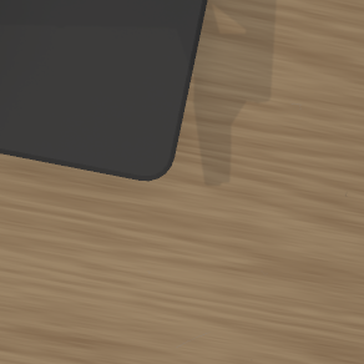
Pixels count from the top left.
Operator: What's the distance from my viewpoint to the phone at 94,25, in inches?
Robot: 5.8 in
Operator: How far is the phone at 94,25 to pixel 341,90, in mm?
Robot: 90 mm
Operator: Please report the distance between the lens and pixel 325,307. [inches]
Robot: 7.0 in
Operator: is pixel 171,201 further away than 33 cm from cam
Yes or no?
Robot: no
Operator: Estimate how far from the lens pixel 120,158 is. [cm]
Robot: 15.3 cm
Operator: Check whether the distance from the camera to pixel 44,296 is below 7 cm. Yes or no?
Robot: no
